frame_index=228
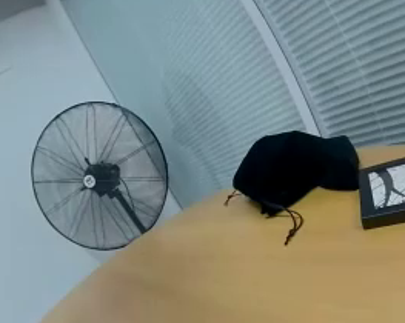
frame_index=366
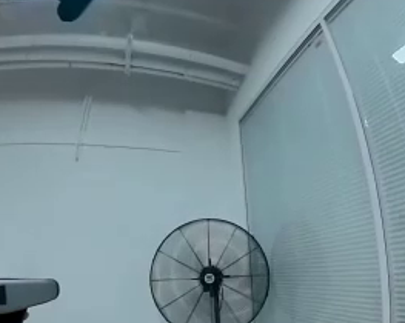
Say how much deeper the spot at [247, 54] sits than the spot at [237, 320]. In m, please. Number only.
1.067
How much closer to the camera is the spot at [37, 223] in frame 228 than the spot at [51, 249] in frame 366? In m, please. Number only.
0.217
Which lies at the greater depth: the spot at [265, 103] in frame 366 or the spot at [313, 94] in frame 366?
spot at [265, 103] in frame 366
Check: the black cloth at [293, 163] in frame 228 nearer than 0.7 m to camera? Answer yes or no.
yes
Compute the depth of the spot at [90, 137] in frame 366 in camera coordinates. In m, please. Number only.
1.948
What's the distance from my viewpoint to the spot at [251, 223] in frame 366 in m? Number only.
1.662
